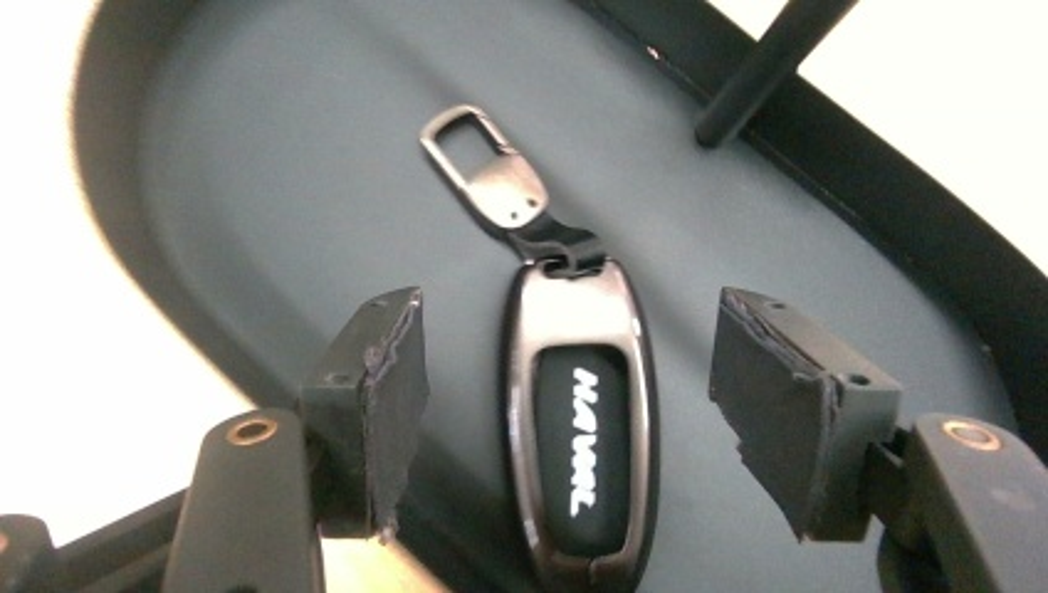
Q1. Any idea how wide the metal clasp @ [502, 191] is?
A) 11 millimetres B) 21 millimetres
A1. B

